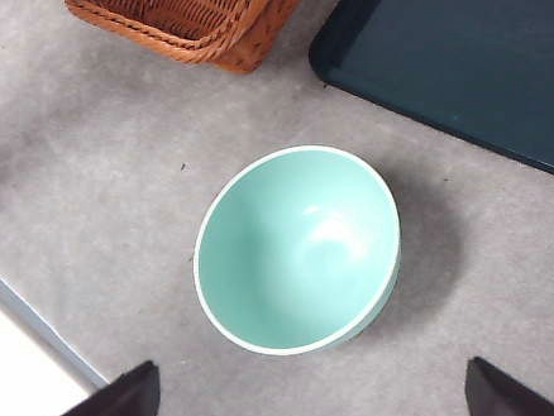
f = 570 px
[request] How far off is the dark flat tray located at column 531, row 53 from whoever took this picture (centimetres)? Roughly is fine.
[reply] 35 cm, roughly.
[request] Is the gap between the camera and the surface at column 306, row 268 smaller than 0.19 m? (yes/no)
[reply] no
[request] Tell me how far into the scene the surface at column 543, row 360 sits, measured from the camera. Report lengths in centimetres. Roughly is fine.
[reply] Estimated at 28 cm.
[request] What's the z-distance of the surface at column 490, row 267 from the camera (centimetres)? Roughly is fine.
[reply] Estimated at 31 cm.
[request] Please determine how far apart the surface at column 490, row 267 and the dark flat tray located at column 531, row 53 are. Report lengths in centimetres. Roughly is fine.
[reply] Just about 14 cm.
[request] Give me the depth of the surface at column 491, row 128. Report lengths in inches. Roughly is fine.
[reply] That's 13 in.
